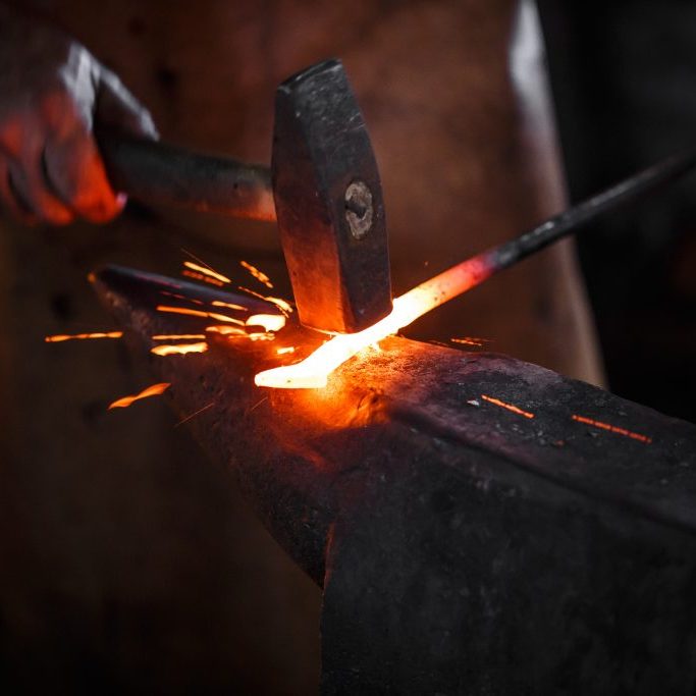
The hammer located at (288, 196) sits fifty-two centimetres from the camera.
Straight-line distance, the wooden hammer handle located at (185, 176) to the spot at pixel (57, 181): eleven centimetres.
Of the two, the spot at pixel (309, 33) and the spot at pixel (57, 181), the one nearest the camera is the spot at pixel (57, 181).
